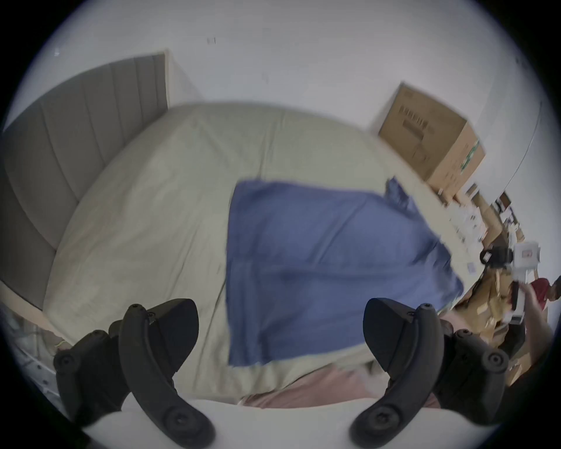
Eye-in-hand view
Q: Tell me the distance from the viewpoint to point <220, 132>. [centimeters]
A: 50.7 centimeters
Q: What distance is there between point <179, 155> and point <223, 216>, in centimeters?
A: 27.1 centimeters
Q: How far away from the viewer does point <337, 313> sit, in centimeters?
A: 23.8 centimeters
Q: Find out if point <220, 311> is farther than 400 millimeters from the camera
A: Nope
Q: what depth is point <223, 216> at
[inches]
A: 12.0 inches
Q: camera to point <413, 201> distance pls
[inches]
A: 20.2 inches
